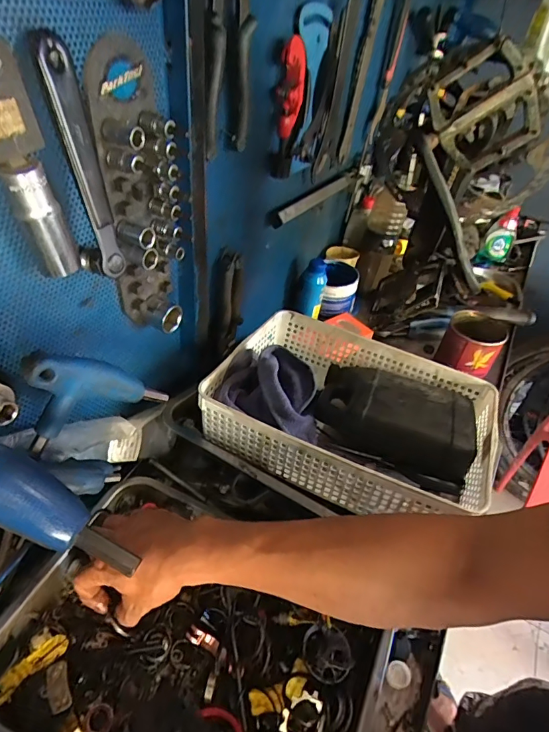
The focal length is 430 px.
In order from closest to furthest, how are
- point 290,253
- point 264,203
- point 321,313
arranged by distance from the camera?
point 264,203 < point 290,253 < point 321,313

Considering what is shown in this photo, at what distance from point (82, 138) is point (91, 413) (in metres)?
0.28

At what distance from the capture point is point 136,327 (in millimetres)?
480

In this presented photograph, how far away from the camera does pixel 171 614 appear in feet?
1.50

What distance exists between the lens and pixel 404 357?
0.62 m

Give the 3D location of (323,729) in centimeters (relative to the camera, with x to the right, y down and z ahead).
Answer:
(4.4, 32.4, 38.6)

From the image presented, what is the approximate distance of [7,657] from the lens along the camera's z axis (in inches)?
15.11

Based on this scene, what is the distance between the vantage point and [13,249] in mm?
321

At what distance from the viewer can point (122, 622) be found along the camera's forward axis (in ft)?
1.39

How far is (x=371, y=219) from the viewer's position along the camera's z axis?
3.020 ft

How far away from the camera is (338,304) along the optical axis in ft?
2.87

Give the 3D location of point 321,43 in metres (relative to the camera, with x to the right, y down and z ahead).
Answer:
(0.064, -0.440, 0.592)

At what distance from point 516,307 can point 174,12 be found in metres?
0.92

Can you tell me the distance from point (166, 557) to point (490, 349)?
637 mm

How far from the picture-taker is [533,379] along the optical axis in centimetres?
155.9

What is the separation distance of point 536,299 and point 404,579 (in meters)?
1.41

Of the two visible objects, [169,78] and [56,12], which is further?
[169,78]

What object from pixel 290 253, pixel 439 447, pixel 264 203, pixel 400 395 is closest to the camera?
pixel 439 447

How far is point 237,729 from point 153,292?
1.390 ft

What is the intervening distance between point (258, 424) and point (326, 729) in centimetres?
28.1

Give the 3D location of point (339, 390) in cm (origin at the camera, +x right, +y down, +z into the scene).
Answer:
(8.7, 3.2, 57.9)

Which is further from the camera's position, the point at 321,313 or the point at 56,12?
the point at 321,313

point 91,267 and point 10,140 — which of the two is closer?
point 10,140
